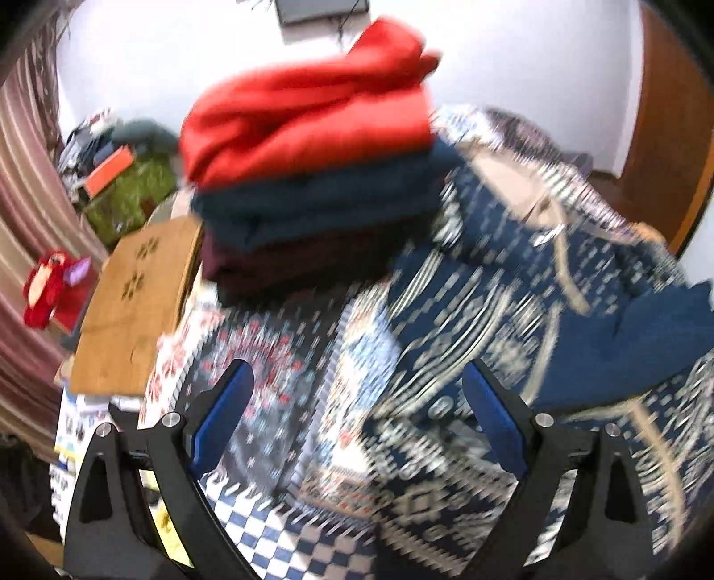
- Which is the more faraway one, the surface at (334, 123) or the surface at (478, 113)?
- The surface at (478, 113)
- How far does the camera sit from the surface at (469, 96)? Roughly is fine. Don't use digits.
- One thousand ninety-nine millimetres
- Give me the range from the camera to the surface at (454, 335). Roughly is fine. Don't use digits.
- Two hundred twenty-nine millimetres
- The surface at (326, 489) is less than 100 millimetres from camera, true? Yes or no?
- No
